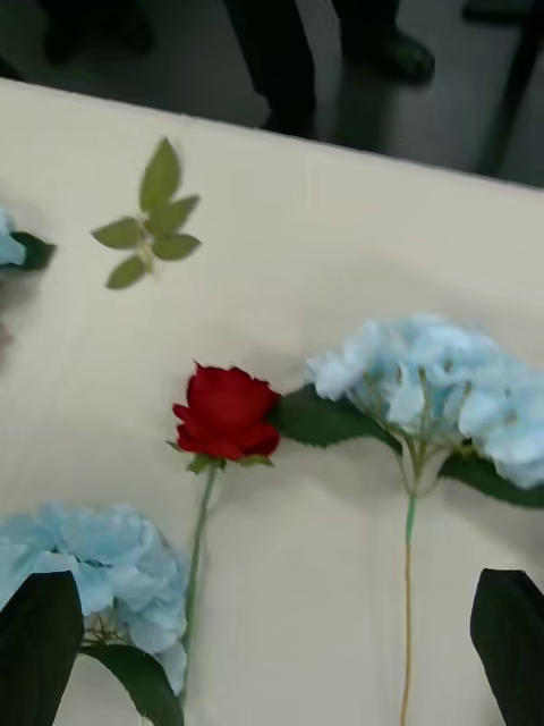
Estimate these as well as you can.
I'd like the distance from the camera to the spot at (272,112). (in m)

1.307 m

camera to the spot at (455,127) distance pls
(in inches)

46.8 in

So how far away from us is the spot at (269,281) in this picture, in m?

0.395 m

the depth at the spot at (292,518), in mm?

347 mm

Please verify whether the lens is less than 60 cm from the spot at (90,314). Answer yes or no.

yes

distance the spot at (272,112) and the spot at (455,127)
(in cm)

51.5 cm

